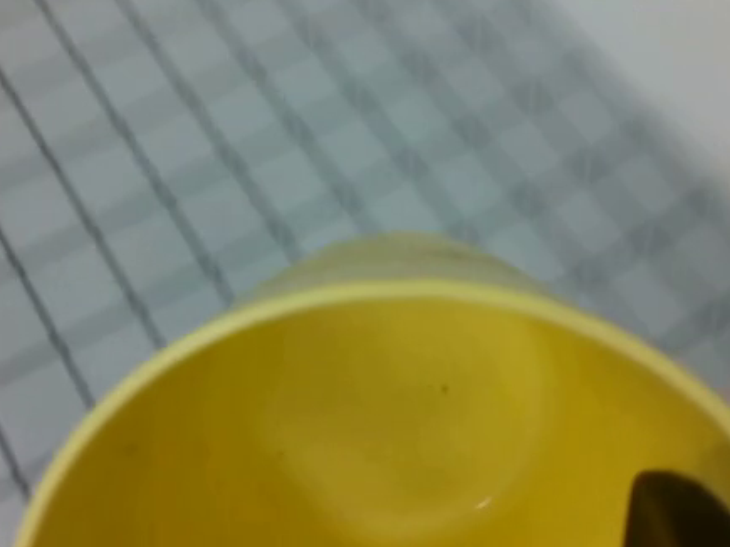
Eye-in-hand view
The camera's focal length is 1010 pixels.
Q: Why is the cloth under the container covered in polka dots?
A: The cloth doesn't have polka dots; it has a checked pattern of crossing lines.
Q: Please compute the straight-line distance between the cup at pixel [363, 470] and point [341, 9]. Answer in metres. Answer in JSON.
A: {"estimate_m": 0.369}
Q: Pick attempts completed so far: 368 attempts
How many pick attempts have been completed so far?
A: So far, 368 pick attempts have been completed.
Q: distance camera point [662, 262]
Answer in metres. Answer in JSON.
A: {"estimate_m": 0.452}
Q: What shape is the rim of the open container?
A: Round and curved
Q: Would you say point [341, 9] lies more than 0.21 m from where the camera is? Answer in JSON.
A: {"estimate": true}
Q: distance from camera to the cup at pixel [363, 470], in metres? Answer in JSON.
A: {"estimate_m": 0.176}
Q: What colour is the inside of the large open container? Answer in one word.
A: Yellow
